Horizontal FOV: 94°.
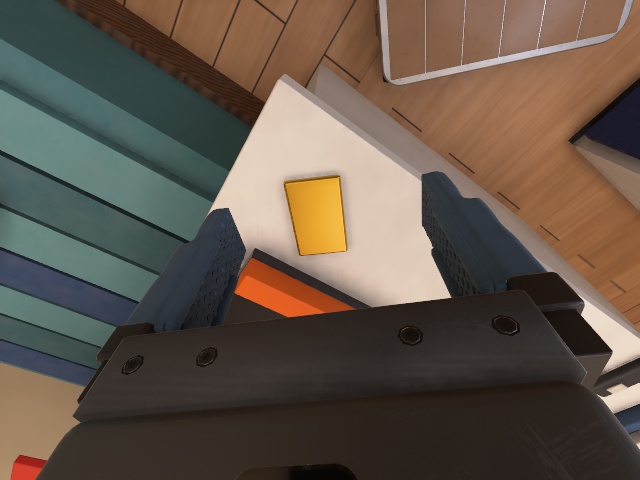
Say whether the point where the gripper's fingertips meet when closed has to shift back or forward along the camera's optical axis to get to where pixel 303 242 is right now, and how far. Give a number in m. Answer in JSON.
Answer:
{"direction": "forward", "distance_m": 0.169}

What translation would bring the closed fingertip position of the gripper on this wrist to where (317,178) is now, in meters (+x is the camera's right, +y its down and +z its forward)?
(-0.006, -0.045, 0.128)

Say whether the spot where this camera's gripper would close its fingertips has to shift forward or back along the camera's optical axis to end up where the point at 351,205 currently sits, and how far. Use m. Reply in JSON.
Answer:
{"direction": "forward", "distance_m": 0.149}

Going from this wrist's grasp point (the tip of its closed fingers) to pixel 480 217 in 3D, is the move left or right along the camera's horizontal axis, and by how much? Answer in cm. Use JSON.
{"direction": "right", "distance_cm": 5.1}

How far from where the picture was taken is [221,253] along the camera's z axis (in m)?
0.134

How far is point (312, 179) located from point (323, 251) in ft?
0.277

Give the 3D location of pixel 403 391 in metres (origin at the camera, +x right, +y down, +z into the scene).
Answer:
(0.014, 0.026, 0.052)

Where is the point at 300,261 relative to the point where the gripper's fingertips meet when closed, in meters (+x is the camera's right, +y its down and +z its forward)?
(-0.026, 0.037, 0.191)

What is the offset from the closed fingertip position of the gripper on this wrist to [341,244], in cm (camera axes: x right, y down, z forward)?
(2.0, 1.7, 16.9)

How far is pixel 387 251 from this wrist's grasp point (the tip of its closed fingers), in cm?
19.7

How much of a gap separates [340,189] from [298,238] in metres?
0.071

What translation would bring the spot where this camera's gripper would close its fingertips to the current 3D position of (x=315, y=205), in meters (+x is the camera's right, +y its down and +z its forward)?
(-0.008, -0.021, 0.143)

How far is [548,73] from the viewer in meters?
0.893

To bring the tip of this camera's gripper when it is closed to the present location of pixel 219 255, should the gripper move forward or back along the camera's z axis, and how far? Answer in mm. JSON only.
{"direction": "back", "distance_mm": 19}

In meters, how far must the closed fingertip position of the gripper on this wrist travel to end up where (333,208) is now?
0.146

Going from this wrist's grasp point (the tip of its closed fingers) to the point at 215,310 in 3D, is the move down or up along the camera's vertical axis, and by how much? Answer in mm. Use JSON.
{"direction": "down", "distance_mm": 41}

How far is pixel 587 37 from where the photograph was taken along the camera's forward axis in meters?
0.727

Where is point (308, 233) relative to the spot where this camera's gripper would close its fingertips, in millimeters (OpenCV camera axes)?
(-15, 6, 162)

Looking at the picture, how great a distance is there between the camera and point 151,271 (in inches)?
25.48

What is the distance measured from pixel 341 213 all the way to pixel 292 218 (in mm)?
50
